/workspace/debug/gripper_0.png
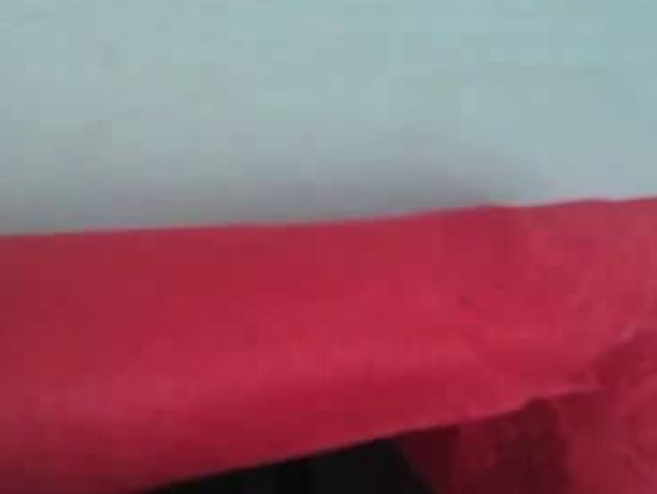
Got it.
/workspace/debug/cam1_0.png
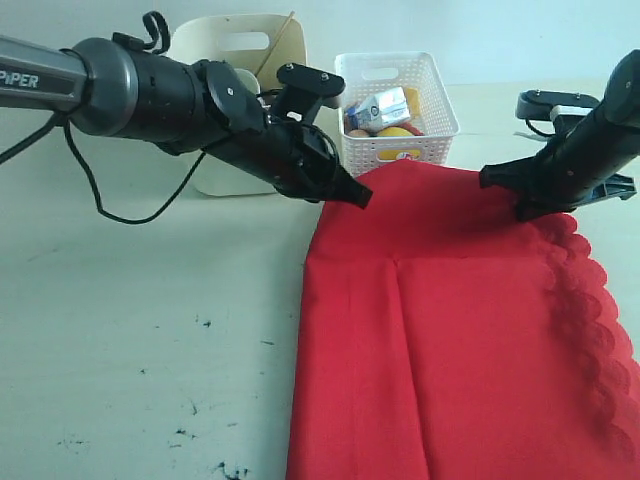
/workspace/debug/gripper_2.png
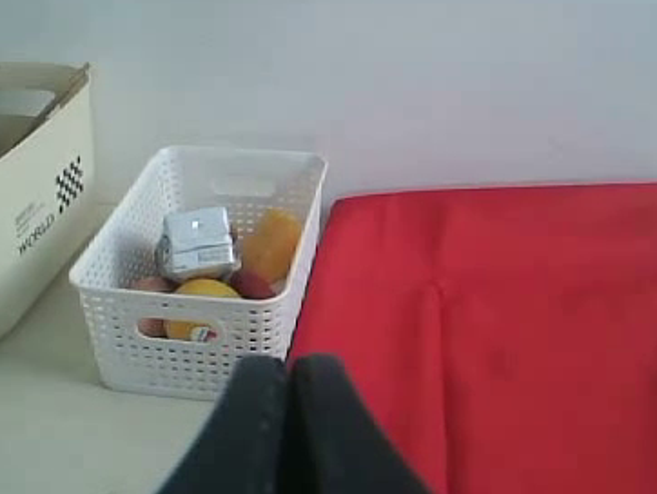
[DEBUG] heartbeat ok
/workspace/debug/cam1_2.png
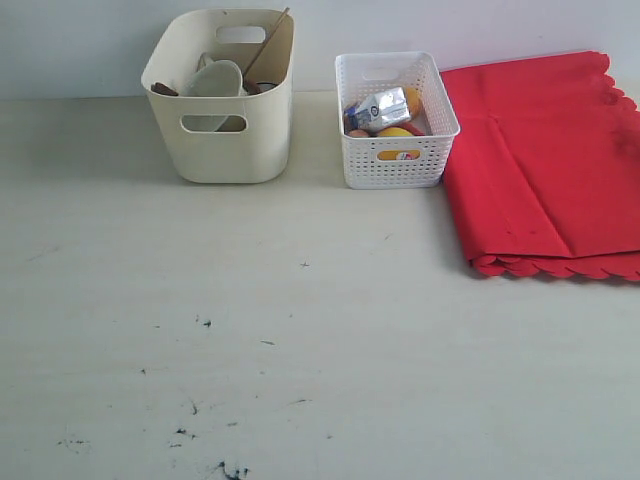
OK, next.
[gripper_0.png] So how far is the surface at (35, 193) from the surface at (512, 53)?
~6.3 centimeters
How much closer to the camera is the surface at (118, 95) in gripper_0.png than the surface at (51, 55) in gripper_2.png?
64.8 centimeters
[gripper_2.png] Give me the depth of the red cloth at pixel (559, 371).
~61.9 centimeters
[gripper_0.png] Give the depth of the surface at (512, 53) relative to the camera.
~10.9 centimeters
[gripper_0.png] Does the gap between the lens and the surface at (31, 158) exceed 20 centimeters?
nope
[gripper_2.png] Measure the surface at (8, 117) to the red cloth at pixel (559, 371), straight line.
~50.2 centimeters
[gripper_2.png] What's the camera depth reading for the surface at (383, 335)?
~65.0 centimeters
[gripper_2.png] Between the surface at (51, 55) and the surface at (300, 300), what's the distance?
~31.9 centimeters
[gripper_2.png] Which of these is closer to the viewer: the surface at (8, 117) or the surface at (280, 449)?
the surface at (280, 449)
